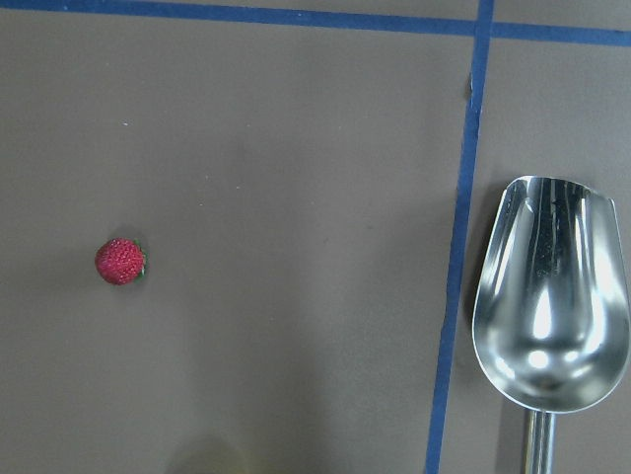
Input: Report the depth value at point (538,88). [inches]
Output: 11.9 in
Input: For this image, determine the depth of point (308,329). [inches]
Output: 12.9 in
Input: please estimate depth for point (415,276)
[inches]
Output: 12.6 in
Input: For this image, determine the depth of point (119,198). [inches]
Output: 12.8 in
